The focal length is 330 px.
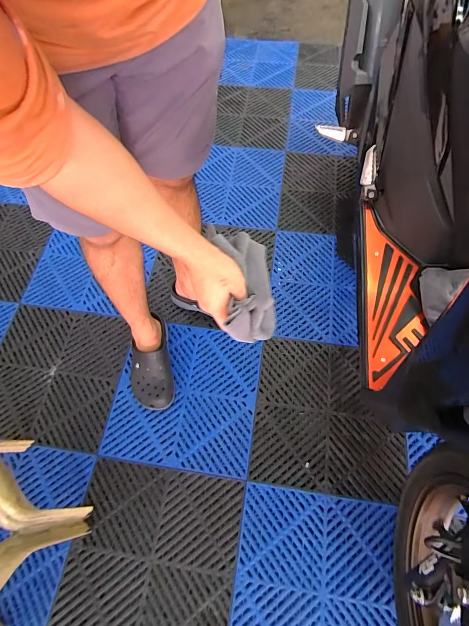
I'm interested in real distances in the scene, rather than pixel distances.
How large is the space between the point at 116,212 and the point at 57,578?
80.7cm

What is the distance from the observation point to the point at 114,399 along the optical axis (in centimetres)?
91.9

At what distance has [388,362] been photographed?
0.670 metres

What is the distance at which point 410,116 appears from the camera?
639 millimetres

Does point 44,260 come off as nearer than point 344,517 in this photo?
No

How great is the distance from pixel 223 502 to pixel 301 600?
0.250m

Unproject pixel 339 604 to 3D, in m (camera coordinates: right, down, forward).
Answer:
(0.225, 0.625, 0.713)

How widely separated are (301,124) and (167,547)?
59.98 inches

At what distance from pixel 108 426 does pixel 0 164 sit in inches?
29.82

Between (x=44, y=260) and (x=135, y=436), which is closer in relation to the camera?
(x=135, y=436)

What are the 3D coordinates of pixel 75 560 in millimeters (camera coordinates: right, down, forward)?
(-352, 548, 738)

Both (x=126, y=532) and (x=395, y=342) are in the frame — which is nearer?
(x=395, y=342)

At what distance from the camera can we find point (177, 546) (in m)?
0.761

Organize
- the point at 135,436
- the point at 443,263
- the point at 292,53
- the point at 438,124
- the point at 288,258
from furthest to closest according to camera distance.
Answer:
the point at 292,53
the point at 288,258
the point at 135,436
the point at 443,263
the point at 438,124

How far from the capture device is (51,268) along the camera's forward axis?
114.2 centimetres

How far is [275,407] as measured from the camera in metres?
0.915

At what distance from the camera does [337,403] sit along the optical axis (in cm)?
90.8

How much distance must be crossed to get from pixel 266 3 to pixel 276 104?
0.969 meters

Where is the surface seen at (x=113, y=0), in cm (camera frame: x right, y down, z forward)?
(-10.2, -26.2, 27.9)

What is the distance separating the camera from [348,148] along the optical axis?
1.310m

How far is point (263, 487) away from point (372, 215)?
0.696m

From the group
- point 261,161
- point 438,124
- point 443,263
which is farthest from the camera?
point 261,161

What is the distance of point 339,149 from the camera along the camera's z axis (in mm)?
1318
